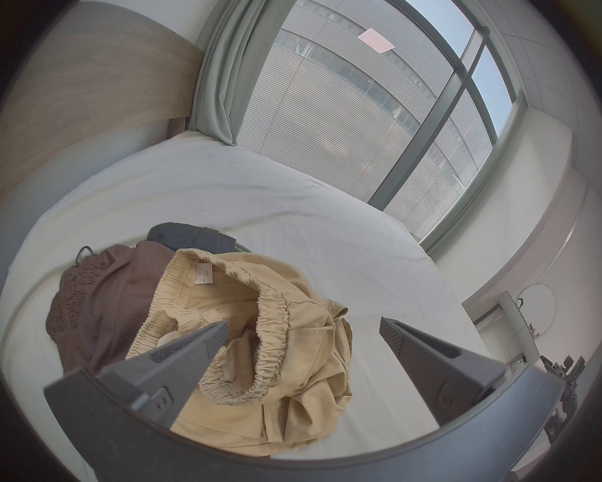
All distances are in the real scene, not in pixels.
distance from pixel (252, 211) to pixel (291, 163) is roughly 83 centimeters
The depth of pixel (291, 163) is 111 centimeters.
In the real scene, pixel (195, 184) and pixel (188, 294) are separated by 36 centimeters, point to point.
